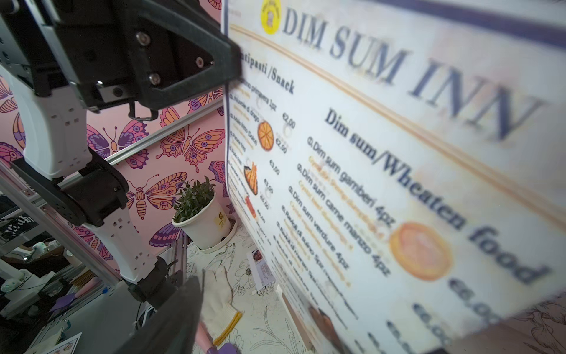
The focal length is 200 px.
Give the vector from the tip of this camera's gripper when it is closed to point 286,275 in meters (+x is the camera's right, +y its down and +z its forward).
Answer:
(0.006, 0.020, 0.053)

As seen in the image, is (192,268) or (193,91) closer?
(193,91)

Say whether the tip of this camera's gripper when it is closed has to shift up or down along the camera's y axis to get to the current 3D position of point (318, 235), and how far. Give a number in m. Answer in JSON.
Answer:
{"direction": "up", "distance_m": 0.023}

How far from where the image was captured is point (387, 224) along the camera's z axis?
0.064 metres

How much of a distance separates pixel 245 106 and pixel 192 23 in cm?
4.5

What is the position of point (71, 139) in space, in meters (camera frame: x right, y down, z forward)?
(-0.304, -0.046, 0.293)

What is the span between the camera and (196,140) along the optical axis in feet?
2.598

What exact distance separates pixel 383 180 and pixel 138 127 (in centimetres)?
84.9

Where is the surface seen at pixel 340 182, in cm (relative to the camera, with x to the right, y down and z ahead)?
(2.3, 0.3, 7.5)

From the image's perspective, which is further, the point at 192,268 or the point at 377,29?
the point at 192,268

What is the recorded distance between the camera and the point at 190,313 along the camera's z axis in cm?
8.5

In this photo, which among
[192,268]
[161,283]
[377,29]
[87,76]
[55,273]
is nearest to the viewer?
[377,29]

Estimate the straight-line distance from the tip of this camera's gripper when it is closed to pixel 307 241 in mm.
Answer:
26

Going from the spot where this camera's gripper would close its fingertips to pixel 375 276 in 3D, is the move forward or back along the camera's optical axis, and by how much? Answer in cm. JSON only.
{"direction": "back", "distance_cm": 2.1}

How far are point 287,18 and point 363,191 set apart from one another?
0.064 m

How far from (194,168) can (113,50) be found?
729 millimetres

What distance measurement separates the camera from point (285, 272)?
14.8cm

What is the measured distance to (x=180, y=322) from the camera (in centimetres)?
7.8

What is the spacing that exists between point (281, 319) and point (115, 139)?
0.747m

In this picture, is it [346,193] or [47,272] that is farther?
[47,272]

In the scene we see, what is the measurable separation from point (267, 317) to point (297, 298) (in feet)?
1.096

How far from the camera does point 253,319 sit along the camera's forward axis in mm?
424

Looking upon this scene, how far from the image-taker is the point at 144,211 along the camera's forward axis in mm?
779

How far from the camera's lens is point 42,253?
0.992 meters

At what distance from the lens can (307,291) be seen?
126 millimetres

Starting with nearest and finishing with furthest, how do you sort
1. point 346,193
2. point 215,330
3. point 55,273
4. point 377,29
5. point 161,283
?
point 377,29
point 346,193
point 215,330
point 161,283
point 55,273

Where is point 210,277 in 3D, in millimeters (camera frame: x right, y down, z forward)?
(-195, 283, 581)
